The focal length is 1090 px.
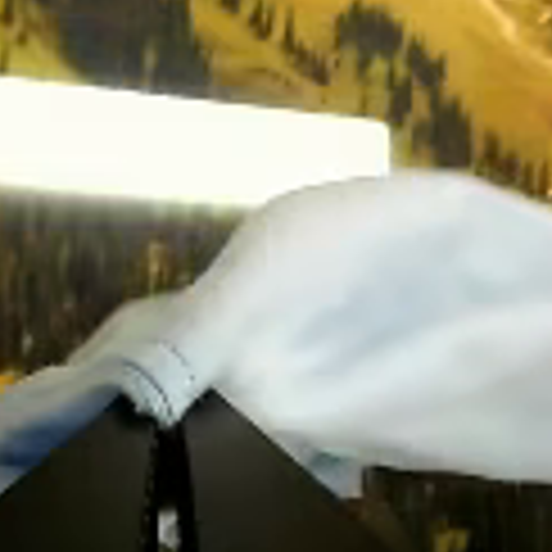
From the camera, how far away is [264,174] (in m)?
0.510

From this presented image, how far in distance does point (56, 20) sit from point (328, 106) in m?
0.137

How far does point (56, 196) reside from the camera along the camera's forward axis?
46.4cm

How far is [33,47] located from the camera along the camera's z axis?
0.461m

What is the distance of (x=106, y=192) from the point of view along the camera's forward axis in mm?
475

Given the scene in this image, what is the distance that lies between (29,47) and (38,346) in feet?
0.424

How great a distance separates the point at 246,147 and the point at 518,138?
0.155 m

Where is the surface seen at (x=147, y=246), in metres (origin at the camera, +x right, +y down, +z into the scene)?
(-0.057, -0.013, 0.483)

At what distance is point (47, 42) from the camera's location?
18.26 inches

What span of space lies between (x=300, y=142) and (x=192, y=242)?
0.073 meters

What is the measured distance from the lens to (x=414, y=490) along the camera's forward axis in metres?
0.547

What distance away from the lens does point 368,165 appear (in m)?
0.535

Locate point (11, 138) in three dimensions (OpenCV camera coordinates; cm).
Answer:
(-11.3, -5.9, 45.6)

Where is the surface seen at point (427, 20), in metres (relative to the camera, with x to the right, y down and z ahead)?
(0.075, -0.128, 0.551)

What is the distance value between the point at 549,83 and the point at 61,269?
11.07 inches

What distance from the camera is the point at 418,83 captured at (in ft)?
1.798

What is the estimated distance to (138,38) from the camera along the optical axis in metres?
0.482

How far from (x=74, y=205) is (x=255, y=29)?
0.122 meters
